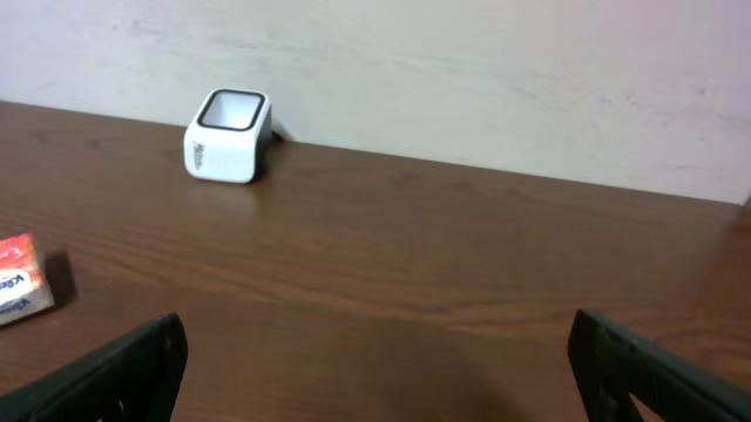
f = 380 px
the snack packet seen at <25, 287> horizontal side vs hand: Left
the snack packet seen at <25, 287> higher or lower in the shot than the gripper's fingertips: Higher
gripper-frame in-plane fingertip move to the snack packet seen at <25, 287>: Left by 24.6 centimetres, then down by 9.0 centimetres
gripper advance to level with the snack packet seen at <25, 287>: 14.5 centimetres
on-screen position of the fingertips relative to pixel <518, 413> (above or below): Above
